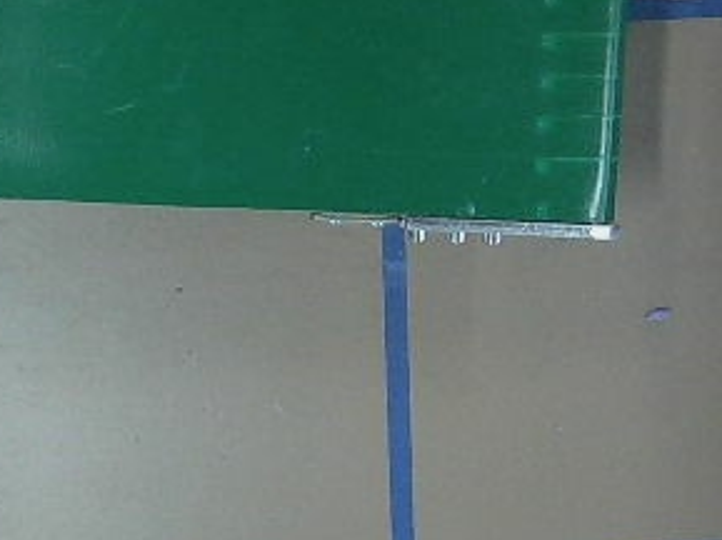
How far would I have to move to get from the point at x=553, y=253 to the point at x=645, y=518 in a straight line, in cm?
12.8 centimetres

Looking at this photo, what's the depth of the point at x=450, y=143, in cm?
42.7 centimetres

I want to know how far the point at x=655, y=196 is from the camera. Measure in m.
0.506 metres

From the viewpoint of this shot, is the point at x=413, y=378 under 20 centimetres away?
no

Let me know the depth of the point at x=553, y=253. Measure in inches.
20.0 inches

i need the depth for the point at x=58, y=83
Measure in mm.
416 millimetres

